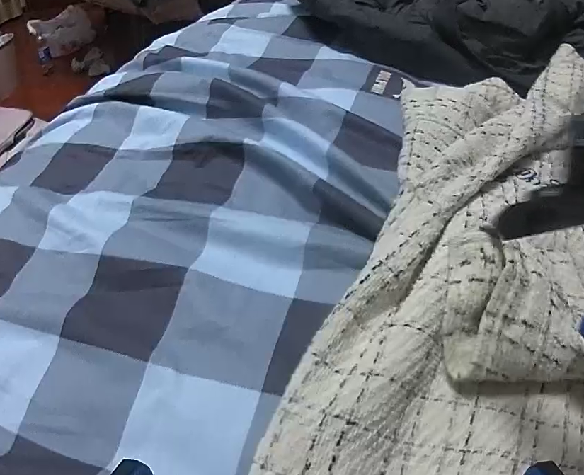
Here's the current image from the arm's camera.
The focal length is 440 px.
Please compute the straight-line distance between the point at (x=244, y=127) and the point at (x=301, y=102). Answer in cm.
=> 6.7
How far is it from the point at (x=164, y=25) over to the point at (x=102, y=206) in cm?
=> 127.2
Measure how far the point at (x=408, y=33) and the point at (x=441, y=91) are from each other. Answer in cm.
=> 15.0
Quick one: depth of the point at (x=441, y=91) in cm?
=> 41.9
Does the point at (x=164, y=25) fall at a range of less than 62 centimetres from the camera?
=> Nope.
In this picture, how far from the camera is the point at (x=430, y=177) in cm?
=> 31.7
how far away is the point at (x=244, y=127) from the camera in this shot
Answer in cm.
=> 41.1
